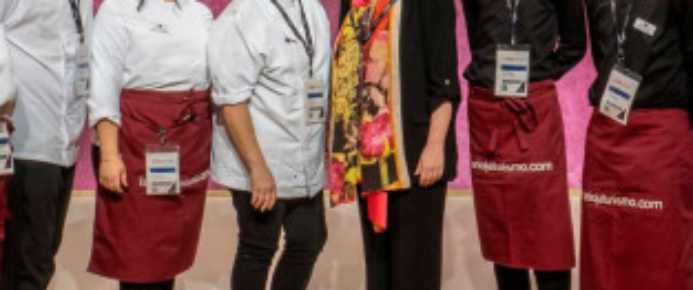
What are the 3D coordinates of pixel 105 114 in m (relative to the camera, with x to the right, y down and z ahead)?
(-0.71, -0.09, 3.44)

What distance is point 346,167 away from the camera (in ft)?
11.7

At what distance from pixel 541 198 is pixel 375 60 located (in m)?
0.65

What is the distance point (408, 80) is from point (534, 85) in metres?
0.38

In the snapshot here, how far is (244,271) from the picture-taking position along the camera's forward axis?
12.2 ft

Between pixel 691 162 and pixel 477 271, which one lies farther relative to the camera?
pixel 477 271

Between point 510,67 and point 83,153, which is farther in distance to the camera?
point 83,153

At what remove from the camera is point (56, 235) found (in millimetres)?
3566

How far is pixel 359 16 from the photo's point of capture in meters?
3.54

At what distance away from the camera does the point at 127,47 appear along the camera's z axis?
3.46 metres

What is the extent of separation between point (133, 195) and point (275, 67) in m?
0.58

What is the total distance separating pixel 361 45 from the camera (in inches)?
139

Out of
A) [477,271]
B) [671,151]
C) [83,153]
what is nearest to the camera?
[671,151]

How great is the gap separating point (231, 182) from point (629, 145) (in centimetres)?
121

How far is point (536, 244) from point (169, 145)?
1141mm

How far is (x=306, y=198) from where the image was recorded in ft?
12.1

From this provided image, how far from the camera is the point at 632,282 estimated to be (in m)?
3.28

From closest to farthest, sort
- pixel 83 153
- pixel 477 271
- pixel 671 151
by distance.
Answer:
pixel 671 151
pixel 477 271
pixel 83 153

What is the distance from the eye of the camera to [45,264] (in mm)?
3443

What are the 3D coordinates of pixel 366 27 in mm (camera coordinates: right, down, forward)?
(60, -353, 3509)

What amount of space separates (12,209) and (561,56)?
168 cm

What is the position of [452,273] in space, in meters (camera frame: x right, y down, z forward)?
(0.40, 0.48, 4.36)

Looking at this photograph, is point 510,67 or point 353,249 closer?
point 510,67
